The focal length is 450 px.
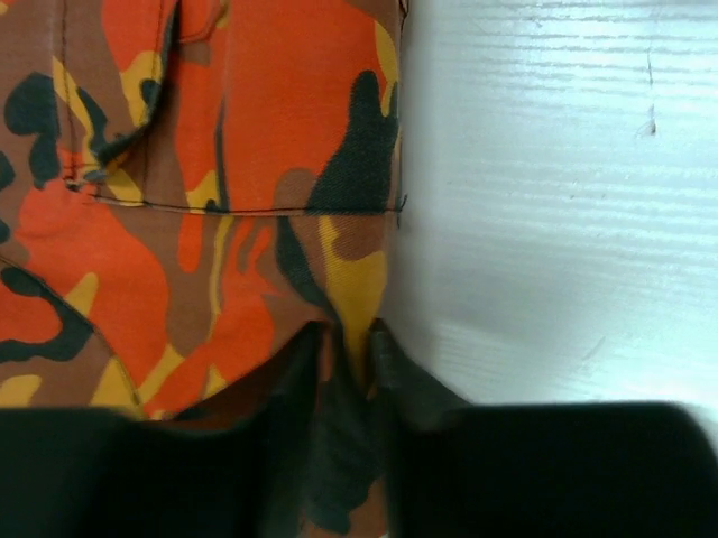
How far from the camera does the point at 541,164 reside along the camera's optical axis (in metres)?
0.156

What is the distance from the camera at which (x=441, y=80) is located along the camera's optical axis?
163 millimetres

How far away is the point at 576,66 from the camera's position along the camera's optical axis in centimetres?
14.5

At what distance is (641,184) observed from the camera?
14.5 centimetres

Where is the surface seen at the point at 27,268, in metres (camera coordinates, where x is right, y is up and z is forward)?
(-0.166, 0.002, 0.218)

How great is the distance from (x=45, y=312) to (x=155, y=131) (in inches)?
4.49

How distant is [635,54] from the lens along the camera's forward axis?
13.8 centimetres

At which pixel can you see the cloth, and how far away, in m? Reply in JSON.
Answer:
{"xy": [357, 304], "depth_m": 0.149}

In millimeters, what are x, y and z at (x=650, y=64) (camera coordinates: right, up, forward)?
(90, 65, 137)

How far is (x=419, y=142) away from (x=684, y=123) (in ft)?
0.282

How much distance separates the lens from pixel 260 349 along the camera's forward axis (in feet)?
0.556

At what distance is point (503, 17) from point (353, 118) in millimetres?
64

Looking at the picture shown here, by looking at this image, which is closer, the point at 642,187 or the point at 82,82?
the point at 642,187

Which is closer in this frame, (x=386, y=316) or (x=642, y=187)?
(x=642, y=187)

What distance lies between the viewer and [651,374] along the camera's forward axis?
15.5 cm

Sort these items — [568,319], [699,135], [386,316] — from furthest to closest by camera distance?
[386,316] → [568,319] → [699,135]

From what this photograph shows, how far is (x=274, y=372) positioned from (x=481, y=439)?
72mm

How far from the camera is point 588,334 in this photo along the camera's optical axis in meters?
0.161
